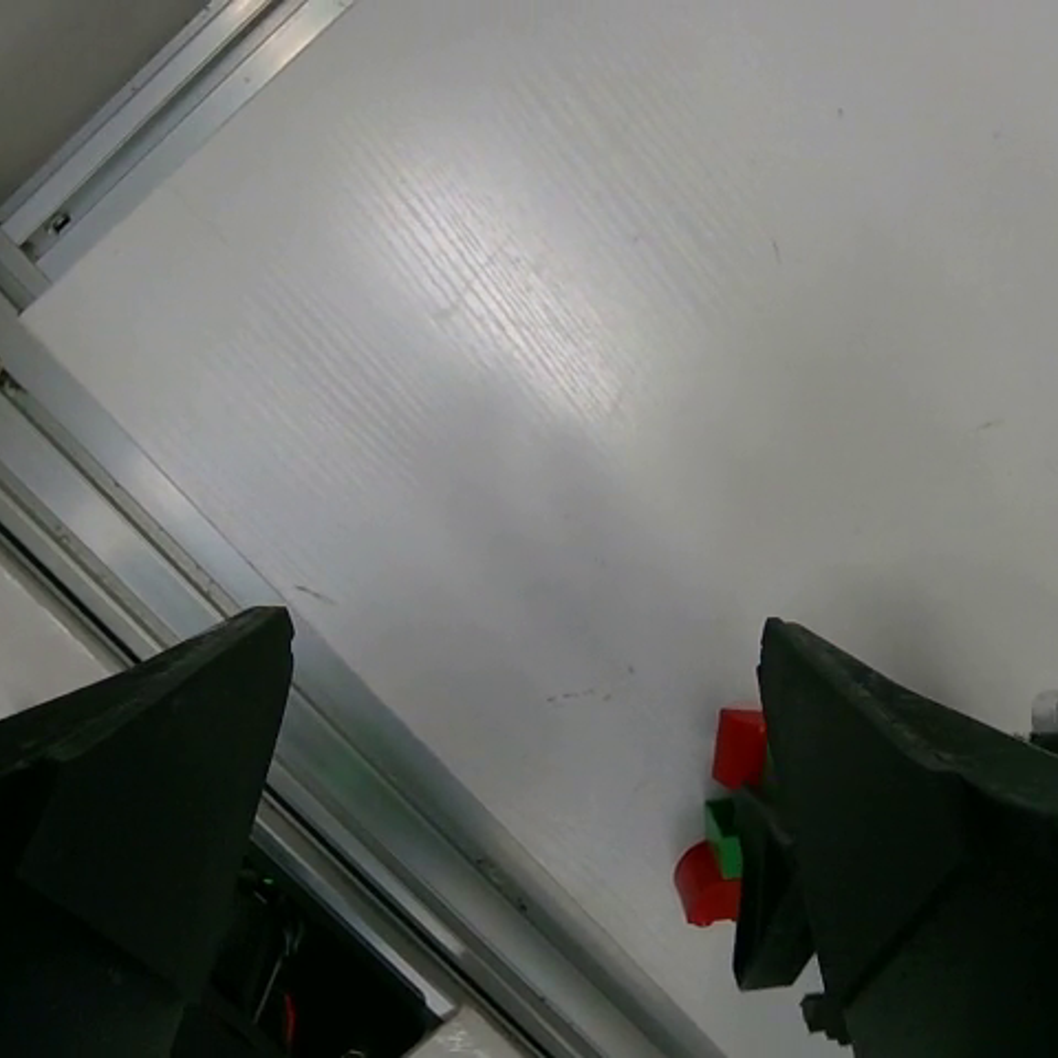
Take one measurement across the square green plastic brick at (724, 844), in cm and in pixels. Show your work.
True size ≈ 3.2 cm
Endpoints: (716, 801), (730, 877)
Apparent size = √((730 − 716)² + (877 − 801)²) = 77 px
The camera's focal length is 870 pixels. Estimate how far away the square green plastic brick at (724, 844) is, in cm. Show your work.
Depth = focal length × true size ÷ apparent size = 870 × 3.2 ÷ 77 = 36.2 cm
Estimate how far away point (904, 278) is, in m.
0.350
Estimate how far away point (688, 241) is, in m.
0.343
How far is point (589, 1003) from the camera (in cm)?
40.5
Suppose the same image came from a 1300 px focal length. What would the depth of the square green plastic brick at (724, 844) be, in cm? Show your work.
Depth = focal length × true size ÷ apparent size = 1300 × 3.2 ÷ 77 = 54.0 cm
